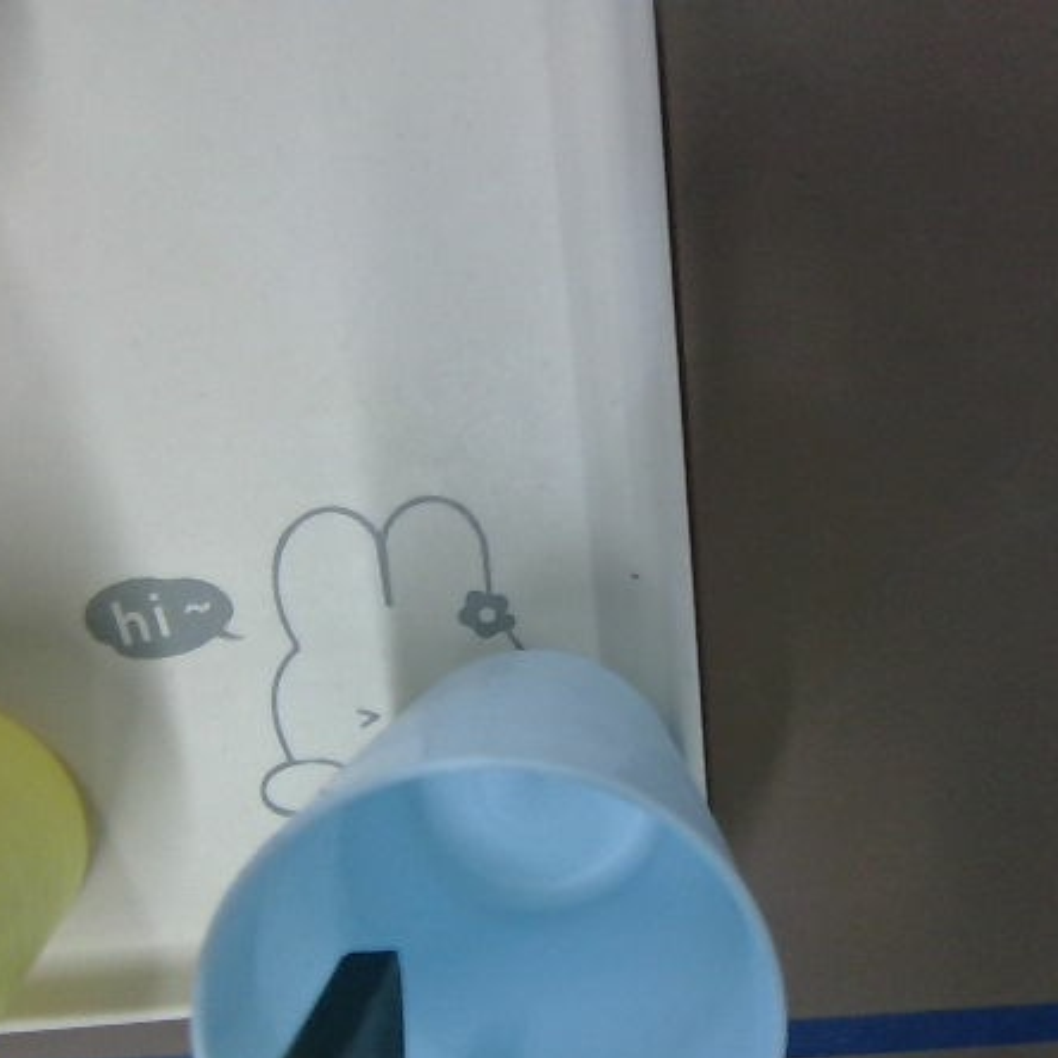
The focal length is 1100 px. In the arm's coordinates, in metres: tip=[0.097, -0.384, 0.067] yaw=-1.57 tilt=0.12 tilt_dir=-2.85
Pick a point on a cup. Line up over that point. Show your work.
Cup: pixel (523, 839)
Going straight down, the gripper lands at: (749, 971)
Offset right in the image ≈ -0.039 m
Offset up in the image ≈ -0.009 m, ignoring height (the point only appears above the landing spot because of the viewpoint)
Image right, in the arm's axes = (cos(yaw), sin(yaw)) = (cos(-1.57), sin(-1.57)) = (0.001, -1.000)
Image up, in the arm's axes = (-sin(yaw), cos(yaw)) = (1.000, 0.001)
Move = offset right × image right + offset up × image up = -0.039 × (0.001, -1.000) + (-0.009) × (1.000, 0.001) = (-0.009, 0.039) m
New position = tip + move = (0.097, -0.384) + (-0.009, 0.039) = (0.088, -0.345) m
Length of the move = √((-0.009)² + 0.039²) = 0.040 m
Lined up before the move (within 0.02 m)? 0.040 ≥ 0.02, so no
